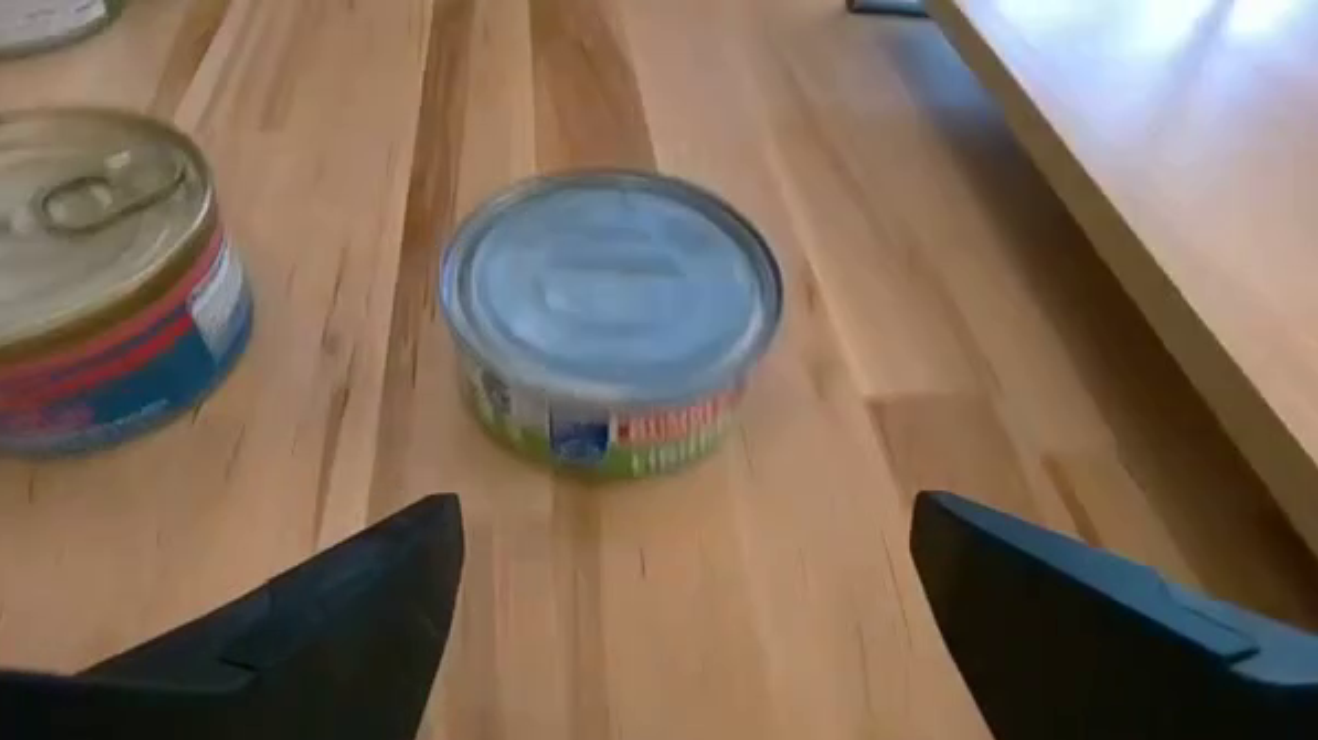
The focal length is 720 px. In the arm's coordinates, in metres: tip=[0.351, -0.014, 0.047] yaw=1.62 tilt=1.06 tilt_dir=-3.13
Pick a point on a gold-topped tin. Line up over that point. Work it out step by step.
Gold-topped tin: at (65, 263)
Going straight down, the gripper lands at: (655, 657)
Gap right in the picture ≈ -0.134 m
Gap up in the picture ≈ 0.067 m
Picture right, in the arm's axes = (cos(yaw), sin(yaw)) = (cos(1.62), sin(1.62)) = (-0.049, 0.999)
Picture up, in the arm's axes = (-sin(yaw), cos(yaw)) = (-0.999, -0.049)
Move = gap right · picture right + gap up · picture up = -0.134 · (-0.049, 0.999) + 0.067 · (-0.999, -0.049) = (-0.060, -0.137) m
New position = tip + move = (0.351, -0.014) + (-0.060, -0.137) = (0.291, -0.151) m
Length of the move = √((-0.060)² + (-0.137)²) = 0.150 m
Lined up before the move (within 0.02 m)? 0.150 ≥ 0.02, so no
